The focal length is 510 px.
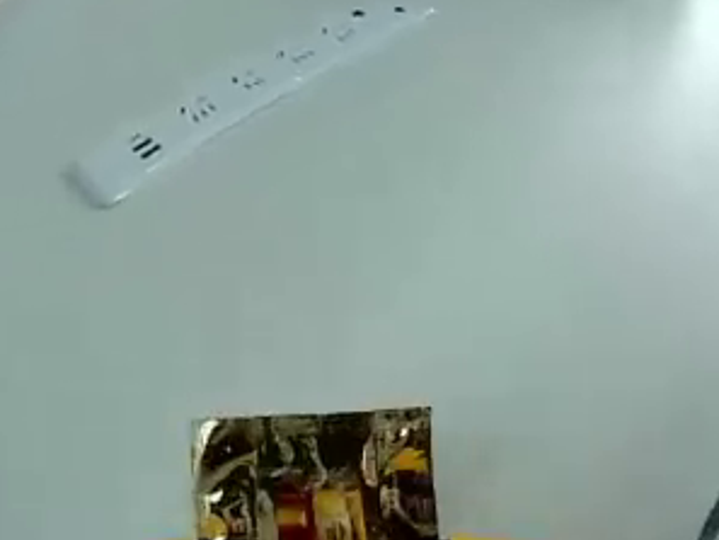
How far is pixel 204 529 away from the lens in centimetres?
10.7

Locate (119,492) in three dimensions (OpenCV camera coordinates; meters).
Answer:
(-0.090, 0.085, 0.165)

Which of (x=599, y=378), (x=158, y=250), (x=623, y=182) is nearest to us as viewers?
(x=599, y=378)

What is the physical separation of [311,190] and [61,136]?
0.188 metres

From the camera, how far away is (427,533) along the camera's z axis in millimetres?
110

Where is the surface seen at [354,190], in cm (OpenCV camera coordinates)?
(-0.2, -4.0, 25.4)

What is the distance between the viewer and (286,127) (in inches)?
11.22

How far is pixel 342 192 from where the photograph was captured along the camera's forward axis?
0.828 feet

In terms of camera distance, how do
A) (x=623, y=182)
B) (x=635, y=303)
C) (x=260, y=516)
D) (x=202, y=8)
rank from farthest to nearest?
(x=202, y=8) → (x=623, y=182) → (x=635, y=303) → (x=260, y=516)

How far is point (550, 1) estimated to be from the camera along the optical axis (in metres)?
0.401

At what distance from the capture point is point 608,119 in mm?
292

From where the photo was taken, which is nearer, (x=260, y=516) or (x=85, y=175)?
(x=260, y=516)

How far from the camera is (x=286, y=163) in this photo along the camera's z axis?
0.873 feet

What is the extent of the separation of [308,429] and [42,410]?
14.0 cm

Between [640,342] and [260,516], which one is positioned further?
[640,342]

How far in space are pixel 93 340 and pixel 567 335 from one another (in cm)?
20.8

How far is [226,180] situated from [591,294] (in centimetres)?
19.0

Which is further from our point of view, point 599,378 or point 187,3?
point 187,3

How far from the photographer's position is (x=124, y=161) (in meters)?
0.275

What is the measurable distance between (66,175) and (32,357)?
0.415 ft

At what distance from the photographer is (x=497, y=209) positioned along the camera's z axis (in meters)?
0.245

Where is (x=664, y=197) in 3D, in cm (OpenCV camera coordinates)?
(17.6, -4.4, 25.3)

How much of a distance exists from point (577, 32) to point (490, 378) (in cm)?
32.3
